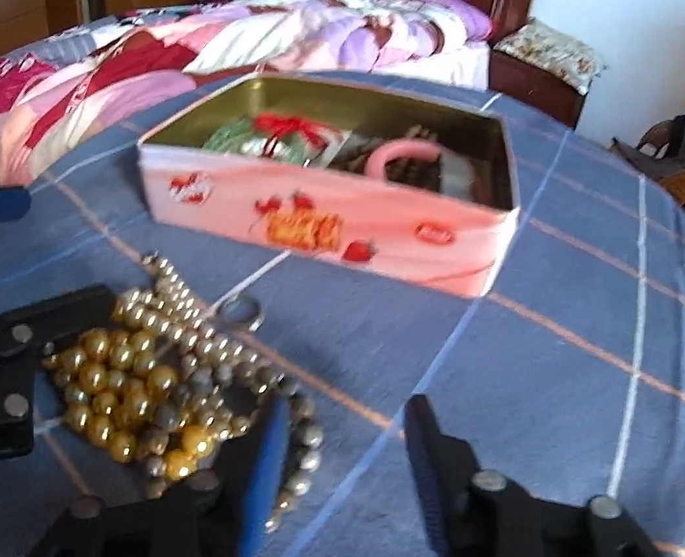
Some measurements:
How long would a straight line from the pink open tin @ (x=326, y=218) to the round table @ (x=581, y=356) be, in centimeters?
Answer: 13.4 centimeters
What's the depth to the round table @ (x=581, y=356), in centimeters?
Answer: 15.9 centimeters
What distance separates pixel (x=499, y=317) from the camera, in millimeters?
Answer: 174 millimeters
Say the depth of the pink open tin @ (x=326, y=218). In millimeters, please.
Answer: 178 millimeters
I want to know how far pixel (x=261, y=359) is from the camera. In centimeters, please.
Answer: 14.9 centimeters
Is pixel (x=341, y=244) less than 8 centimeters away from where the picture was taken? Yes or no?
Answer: no
